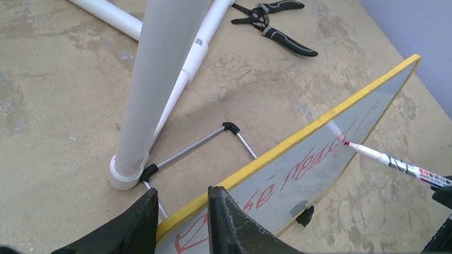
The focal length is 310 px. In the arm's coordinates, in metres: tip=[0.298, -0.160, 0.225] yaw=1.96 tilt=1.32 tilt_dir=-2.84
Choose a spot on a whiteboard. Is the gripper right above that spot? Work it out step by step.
Whiteboard: at (284, 181)
Where the gripper would land: (132, 246)
Error right in the image ≈ 0.085 m
Error up in the image ≈ 0.030 m
Image right, in the arm's axes = (cos(yaw), sin(yaw)) = (cos(1.96), sin(1.96)) = (-0.379, 0.925)
Image up, in the arm's axes = (-sin(yaw), cos(yaw)) = (-0.925, -0.379)
Move = error right * image right + error up * image up = 0.085 * (-0.379, 0.925) + 0.030 * (-0.925, -0.379) = (-0.060, 0.067) m
Goal = tip + move = (0.298, -0.160) + (-0.060, 0.067) = (0.238, -0.093) m
Length of the move = sqrt((-0.060)^2 + 0.067^2) = 0.090 m
Lined up (within 0.02 m)? 0.090 >= 0.02, so no
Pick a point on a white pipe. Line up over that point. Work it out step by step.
White pipe: at (89, 3)
Where the gripper would land: (132, 246)
Error right in the image ≈ -0.093 m
Error up in the image ≈ 0.298 m
Image right, in the arm's axes = (cos(yaw), sin(yaw)) = (cos(1.96), sin(1.96)) = (-0.379, 0.925)
Image up, in the arm's axes = (-sin(yaw), cos(yaw)) = (-0.925, -0.379)
Move = error right * image right + error up * image up = -0.093 * (-0.379, 0.925) + 0.298 * (-0.925, -0.379) = (-0.240, -0.199) m
Goal = tip + move = (0.298, -0.160) + (-0.240, -0.199) = (0.058, -0.359) m
Length of the move = sqrt((-0.240)^2 + (-0.199)^2) = 0.312 m
Already lined up (within 0.02 m)? 0.312 >= 0.02, so no
